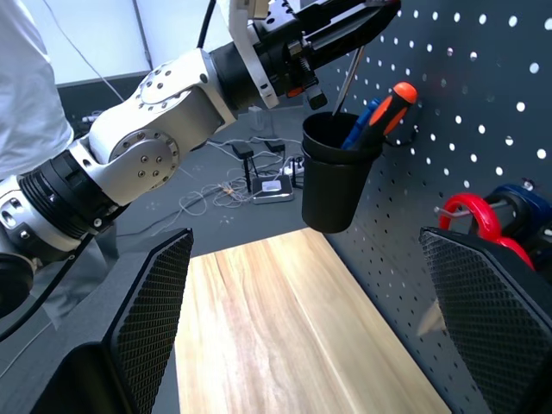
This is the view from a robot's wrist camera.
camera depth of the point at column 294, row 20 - 21.5 centimeters
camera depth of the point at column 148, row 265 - 7.6 centimeters
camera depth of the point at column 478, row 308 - 7.7 centimeters
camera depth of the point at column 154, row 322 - 7.4 centimeters
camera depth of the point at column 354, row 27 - 23.3 centimeters
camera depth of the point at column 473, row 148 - 25.2 centimeters
